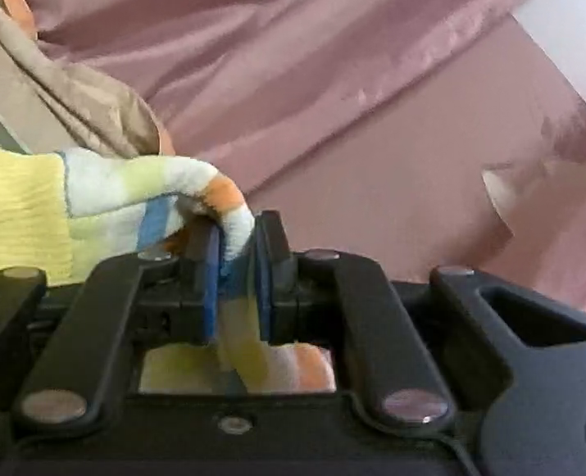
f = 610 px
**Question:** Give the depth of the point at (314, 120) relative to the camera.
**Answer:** 58.1 centimeters.

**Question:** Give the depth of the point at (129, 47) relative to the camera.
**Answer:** 54.9 centimeters.

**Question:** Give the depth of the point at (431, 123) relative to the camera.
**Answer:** 65.4 centimeters.

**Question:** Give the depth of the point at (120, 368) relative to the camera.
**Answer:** 7.1 centimeters.

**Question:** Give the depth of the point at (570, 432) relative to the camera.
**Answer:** 5.8 centimeters.

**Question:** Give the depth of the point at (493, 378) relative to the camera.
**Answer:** 7.3 centimeters.

